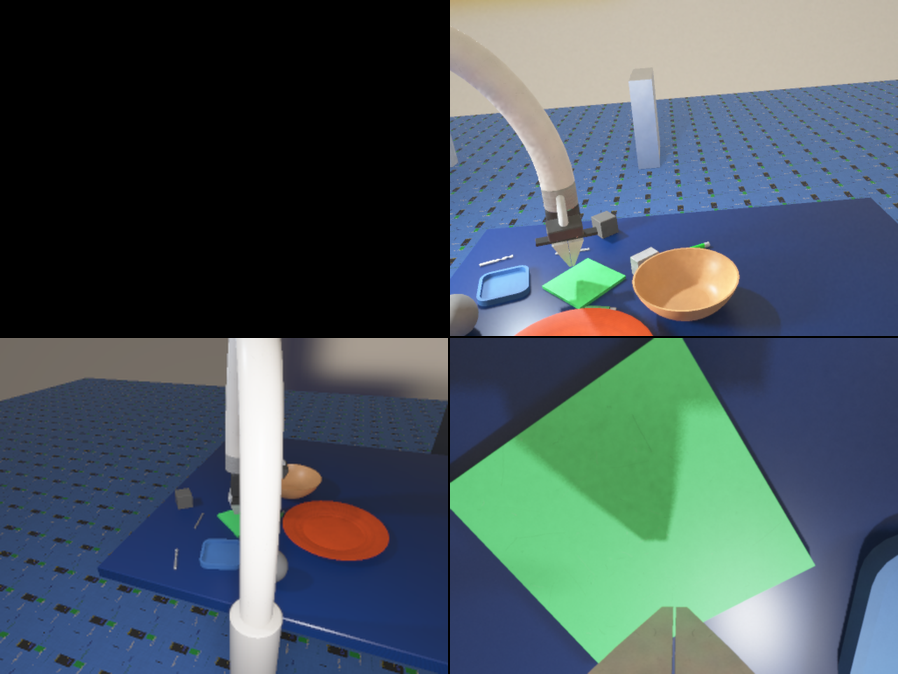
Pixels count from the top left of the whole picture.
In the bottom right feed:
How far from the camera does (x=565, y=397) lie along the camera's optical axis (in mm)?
139

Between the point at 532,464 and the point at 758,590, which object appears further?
the point at 758,590

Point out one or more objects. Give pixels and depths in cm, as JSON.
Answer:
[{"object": "tile", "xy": [632, 503], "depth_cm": 14.9}]

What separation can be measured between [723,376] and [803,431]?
36 mm

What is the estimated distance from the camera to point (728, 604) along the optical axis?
167 millimetres

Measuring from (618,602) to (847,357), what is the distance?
128 millimetres

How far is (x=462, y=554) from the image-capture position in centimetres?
16.4

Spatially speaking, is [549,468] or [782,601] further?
[782,601]

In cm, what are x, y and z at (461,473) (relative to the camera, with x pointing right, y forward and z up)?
(-8.1, 15.0, 1.2)

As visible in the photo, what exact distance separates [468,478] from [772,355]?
117 millimetres

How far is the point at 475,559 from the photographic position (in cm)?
16.5

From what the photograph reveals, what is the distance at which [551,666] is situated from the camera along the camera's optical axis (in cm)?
18.9

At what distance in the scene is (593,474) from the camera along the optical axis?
5.67 inches

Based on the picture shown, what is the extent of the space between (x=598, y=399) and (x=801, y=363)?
70mm

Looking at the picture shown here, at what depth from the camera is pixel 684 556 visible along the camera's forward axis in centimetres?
15.8

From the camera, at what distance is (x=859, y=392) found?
13.8 centimetres

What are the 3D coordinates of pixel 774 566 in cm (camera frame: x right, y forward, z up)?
(4.1, 16.0, -2.5)
